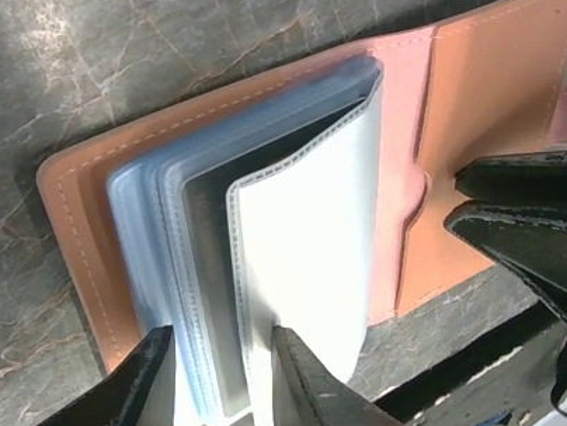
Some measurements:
(1) How far away from the viewer does the spot at pixel (270, 297) sit (inches)? Reply in plain English.
Solution: Roughly 5.6 in.
(2) Could you estimate how far the spot at pixel (469, 346) is from the camera (inches)? Reply in plain English.
Solution: Close to 12.5 in.
(3) At what distance from the camera does the spot at pixel (132, 241) appear (inches)? Reply in plain English.
Solution: About 4.9 in from the camera.
(4) Which lies at a shorter distance from the camera: the spot at pixel (218, 193) or the spot at pixel (411, 101)? Reply in plain English.
Solution: The spot at pixel (218, 193) is closer to the camera.
(5) Now find how far the spot at pixel (411, 101) is from the spot at pixel (469, 346). Measure in inches. Reply in plain English.
Solution: ~7.5 in
